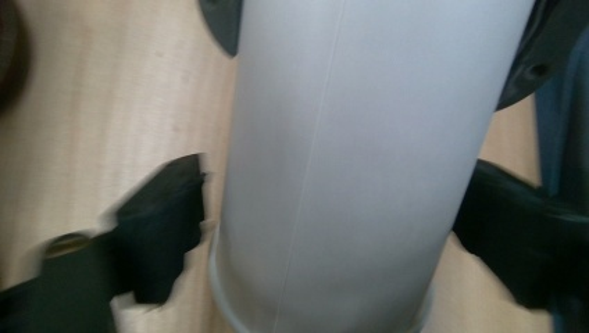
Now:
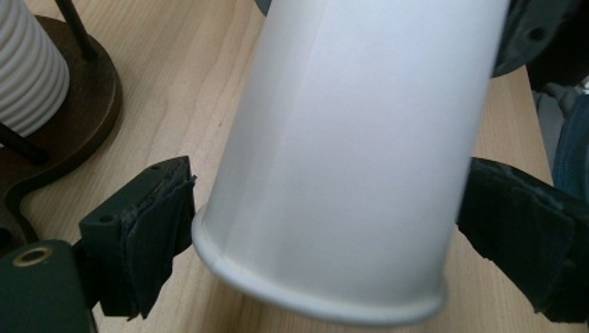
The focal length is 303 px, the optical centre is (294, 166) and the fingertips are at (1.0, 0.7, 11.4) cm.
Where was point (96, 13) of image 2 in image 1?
out of view
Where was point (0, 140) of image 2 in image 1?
out of view
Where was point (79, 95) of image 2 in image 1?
out of view
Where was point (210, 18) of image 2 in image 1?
out of view
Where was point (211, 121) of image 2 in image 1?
[149, 51]
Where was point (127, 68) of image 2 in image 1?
out of view
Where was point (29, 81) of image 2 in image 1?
out of view
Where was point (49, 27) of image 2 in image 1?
out of view
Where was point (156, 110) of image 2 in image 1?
[75, 42]
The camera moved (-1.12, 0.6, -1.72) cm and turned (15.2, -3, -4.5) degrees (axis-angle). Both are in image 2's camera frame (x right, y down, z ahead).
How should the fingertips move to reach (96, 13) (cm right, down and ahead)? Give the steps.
Match in image 1: out of view, so can't triangulate
Depth ≈ 19.5 cm
Right of the camera ≈ -12.9 cm
Down from the camera ≈ -10.0 cm
From the fingertips = (right, down, depth) − fingertips = (-12.9, -10.0, 19.5) − (1.0, 0.7, 11.4) = (-13.9, -10.7, 8.1) cm
Between the fingers? no
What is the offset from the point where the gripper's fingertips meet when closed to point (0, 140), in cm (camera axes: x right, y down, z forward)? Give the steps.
Match in image 1: out of view, so can't triangulate
Depth ≈ 11.8 cm
Right of the camera ≈ -11.6 cm
Down from the camera ≈ -1.0 cm
From the fingertips = (right, down, depth) − fingertips = (-11.6, -1.0, 11.8) − (1.0, 0.7, 11.4) = (-12.6, -1.7, 0.4) cm
Between the fingers? no
